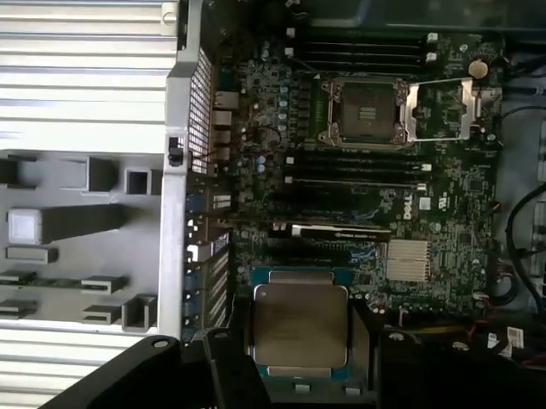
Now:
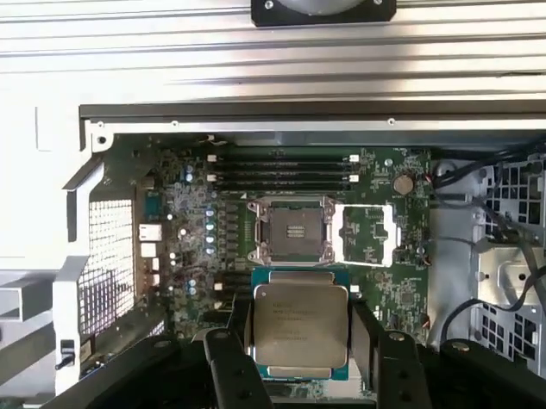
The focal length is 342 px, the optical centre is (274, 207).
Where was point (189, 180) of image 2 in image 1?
[263, 57]
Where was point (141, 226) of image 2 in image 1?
[217, 93]
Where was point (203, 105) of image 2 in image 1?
out of view
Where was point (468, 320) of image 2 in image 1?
[533, 217]
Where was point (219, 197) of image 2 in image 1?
[292, 77]
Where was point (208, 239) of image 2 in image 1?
[280, 116]
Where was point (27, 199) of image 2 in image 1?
[92, 80]
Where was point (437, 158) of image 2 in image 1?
[510, 51]
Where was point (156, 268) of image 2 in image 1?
[227, 141]
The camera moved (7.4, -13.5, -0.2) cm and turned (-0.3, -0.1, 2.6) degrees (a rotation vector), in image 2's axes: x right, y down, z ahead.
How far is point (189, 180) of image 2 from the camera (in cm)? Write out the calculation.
Match in image 1: (263, 57)
Lens distortion: small
Without the rotation = (263, 57) rotated by (0.3, 0.1, -2.6) degrees = (257, 56)
Shift in y = 56 - 180 = -124 px
Pixels from centre = 56 - 207 = -151 px
Depth = (focal length * move down - pixels from centre * move ahead) / shift = (342 * (-13.5) - (-151) * (-0.2)) / (-124) = (-4617 - 30.2) / (-124) = -4647.2 / (-124) = 37.5 cm
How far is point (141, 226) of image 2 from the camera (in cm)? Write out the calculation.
Match in image 1: (217, 93)
Lens distortion: small
Without the rotation = (217, 93) rotated by (0.3, 0.1, -2.6) degrees = (212, 94)
Shift in y = 94 - 226 = -132 px
Pixels from centre = 94 - 207 = -113 px
Depth = (focal length * move down - pixels from centre * move ahead) / shift = (342 * (-13.5) - (-113) * (-0.2)) / (-132) = (-4617 - 22.6) / (-132) = -4639.6 / (-132) = 35.1 cm
